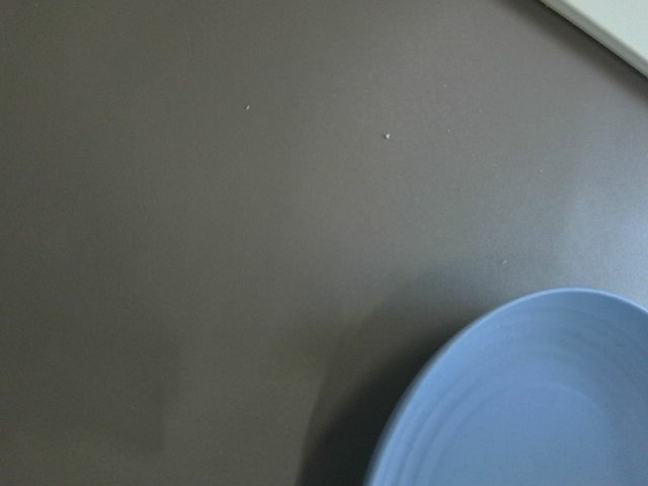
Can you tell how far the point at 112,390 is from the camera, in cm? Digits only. 16.7
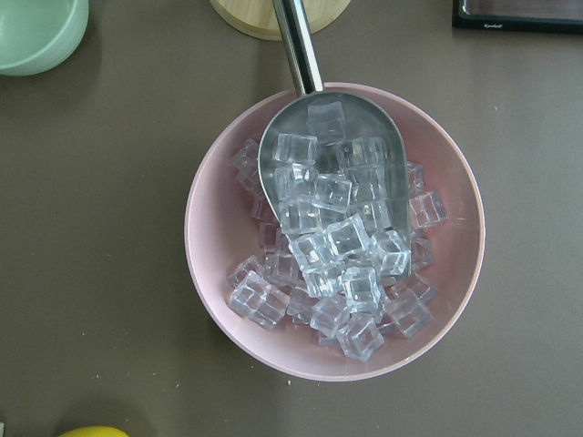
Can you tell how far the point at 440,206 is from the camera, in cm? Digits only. 32.0
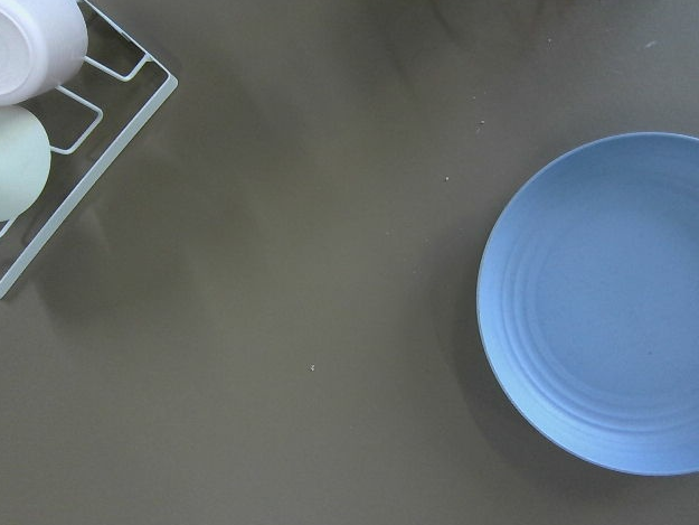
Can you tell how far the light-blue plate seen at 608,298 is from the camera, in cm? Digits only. 36.7
